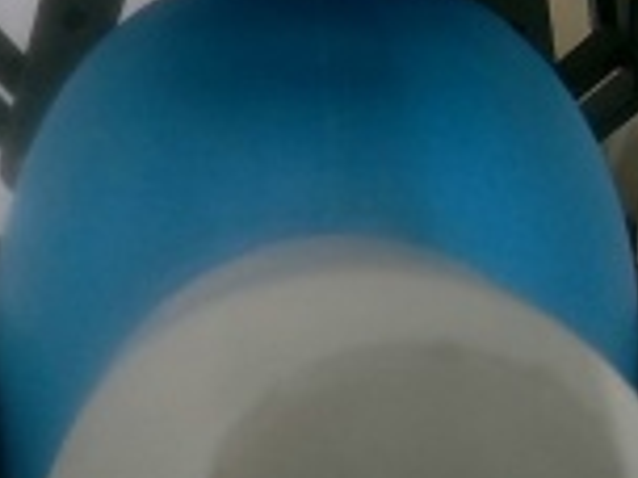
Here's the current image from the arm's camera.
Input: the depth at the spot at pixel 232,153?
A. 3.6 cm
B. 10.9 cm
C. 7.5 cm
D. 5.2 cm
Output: C.
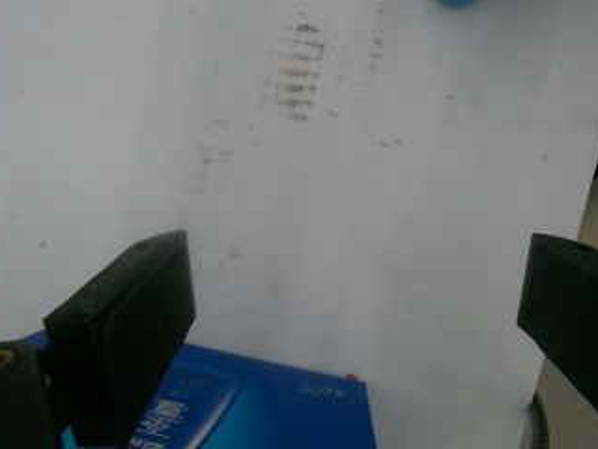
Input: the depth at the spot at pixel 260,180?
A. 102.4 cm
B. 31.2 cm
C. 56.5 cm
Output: B.
